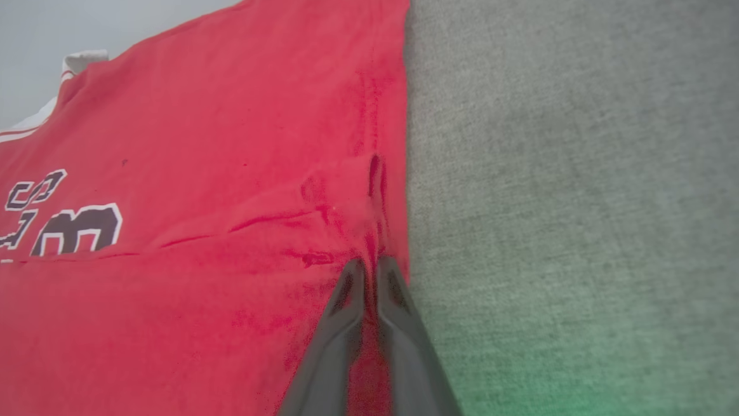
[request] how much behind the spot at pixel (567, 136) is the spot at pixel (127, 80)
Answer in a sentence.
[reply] From the viewpoint, the spot at pixel (127, 80) is farther than the spot at pixel (567, 136) by approximately 0.113 m.
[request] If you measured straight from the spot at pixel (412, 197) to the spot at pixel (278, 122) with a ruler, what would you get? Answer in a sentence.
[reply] The segment joining the spot at pixel (412, 197) and the spot at pixel (278, 122) has a length of 0.072 m.
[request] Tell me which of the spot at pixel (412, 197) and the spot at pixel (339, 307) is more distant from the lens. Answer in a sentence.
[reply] Depth comparison of the spot at pixel (412, 197) and the spot at pixel (339, 307): the farther is the spot at pixel (412, 197).
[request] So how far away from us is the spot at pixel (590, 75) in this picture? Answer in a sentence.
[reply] The estimated depth of the spot at pixel (590, 75) from the camera is 0.110 m.
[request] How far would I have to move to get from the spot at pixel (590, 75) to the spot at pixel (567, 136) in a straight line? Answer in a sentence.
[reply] A string stretched from the spot at pixel (590, 75) to the spot at pixel (567, 136) would measure 0.026 m.
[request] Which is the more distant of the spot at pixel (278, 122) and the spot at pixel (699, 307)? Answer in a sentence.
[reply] For the spot at pixel (278, 122) versus the spot at pixel (699, 307), the deeper object is the spot at pixel (278, 122).
